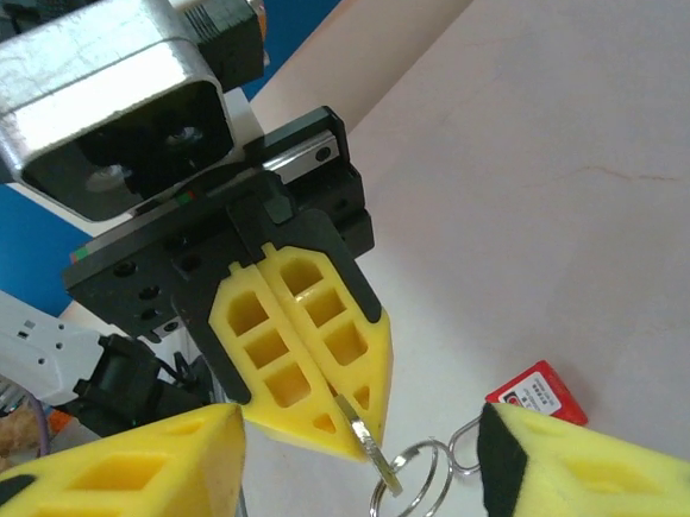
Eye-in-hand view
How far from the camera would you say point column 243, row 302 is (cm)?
Approximately 13.7 cm.
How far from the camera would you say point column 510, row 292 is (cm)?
Approximately 34.9 cm.
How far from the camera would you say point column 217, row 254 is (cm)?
Approximately 14.0 cm.
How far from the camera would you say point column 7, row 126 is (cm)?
Approximately 8.6 cm.
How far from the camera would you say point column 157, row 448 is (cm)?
Approximately 7.2 cm.
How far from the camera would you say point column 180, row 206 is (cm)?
Approximately 14.6 cm.
